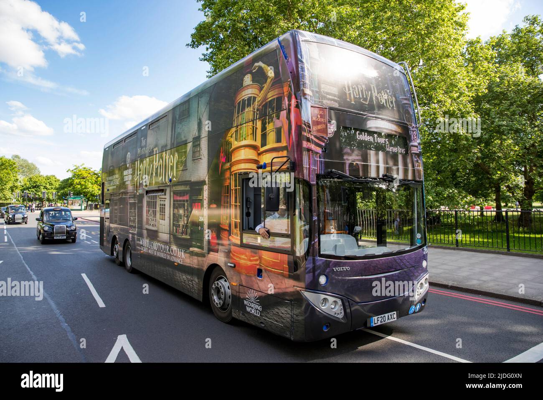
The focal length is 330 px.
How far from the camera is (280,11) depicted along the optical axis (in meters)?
16.9

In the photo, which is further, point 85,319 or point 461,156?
point 461,156

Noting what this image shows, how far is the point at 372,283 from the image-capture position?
426cm

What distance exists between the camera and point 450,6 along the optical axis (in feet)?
49.8

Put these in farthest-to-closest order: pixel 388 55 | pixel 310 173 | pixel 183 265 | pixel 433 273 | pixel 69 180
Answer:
pixel 69 180, pixel 388 55, pixel 433 273, pixel 183 265, pixel 310 173

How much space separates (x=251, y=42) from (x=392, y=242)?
51.6ft

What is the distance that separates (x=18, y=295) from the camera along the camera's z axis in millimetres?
7355

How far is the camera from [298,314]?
390 cm

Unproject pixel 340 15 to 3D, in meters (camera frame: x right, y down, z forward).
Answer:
(3.17, -8.44, 14.99)

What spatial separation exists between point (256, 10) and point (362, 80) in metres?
13.3

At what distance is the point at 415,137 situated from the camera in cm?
517

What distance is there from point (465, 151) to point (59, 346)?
20.3 meters

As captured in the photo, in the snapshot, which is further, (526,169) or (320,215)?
(526,169)

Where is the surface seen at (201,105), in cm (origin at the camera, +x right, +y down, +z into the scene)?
(-134, -182, 630)

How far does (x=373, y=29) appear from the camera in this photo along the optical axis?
1533cm

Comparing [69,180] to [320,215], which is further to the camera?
[69,180]

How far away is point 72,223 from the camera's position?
18.5m

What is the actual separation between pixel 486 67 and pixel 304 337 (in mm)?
20325

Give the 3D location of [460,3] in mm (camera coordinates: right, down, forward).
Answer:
(9740, -10106, 16844)

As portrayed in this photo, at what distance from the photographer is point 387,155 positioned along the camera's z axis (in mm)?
4707

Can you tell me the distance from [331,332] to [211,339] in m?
1.87

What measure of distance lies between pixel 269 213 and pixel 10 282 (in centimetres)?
804

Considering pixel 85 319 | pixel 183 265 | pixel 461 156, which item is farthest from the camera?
pixel 461 156
